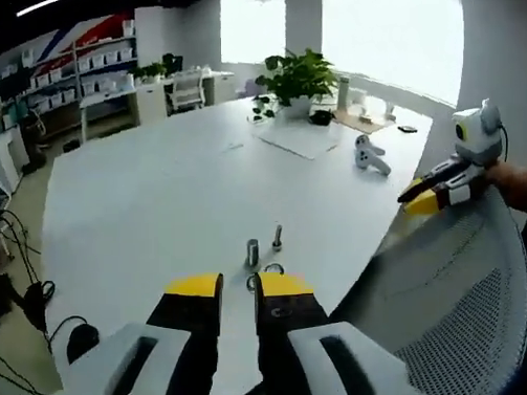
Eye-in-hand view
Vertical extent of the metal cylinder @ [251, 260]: 3 in.
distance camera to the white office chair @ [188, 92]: 116 in.
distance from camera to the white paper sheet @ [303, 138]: 33 in.
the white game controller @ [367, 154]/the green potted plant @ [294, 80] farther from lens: The green potted plant.
